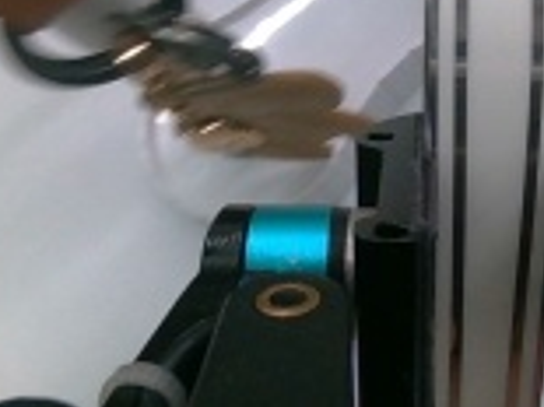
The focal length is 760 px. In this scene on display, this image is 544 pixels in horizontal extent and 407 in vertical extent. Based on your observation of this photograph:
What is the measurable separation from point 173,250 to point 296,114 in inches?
3.00

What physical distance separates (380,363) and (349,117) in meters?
0.081

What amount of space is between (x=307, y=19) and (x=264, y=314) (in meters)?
0.136

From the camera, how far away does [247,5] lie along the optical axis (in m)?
0.202

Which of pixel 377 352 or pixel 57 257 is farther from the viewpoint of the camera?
pixel 57 257

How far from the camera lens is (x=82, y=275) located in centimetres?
21.9

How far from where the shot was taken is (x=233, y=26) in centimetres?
20.3

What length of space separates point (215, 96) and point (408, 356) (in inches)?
2.84

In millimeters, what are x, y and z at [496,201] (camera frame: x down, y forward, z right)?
(0, 90, 27)

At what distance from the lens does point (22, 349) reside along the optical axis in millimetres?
221

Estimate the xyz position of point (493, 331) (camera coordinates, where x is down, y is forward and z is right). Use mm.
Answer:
(16, 92, 27)

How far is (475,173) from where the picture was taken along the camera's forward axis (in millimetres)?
89

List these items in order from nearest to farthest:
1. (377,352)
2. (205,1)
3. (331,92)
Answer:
(377,352), (331,92), (205,1)

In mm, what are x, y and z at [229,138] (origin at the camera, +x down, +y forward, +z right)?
(-13, 155, -8)

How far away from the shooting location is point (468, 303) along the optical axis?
9.2 centimetres

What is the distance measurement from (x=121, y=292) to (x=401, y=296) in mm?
146

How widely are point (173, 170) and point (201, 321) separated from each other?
12.4 cm

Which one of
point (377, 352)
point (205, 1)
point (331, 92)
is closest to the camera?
point (377, 352)

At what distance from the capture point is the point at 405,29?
18.0 centimetres

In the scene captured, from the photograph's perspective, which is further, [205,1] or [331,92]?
[205,1]

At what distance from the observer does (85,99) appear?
9.18 inches

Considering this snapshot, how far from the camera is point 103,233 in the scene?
0.720 ft
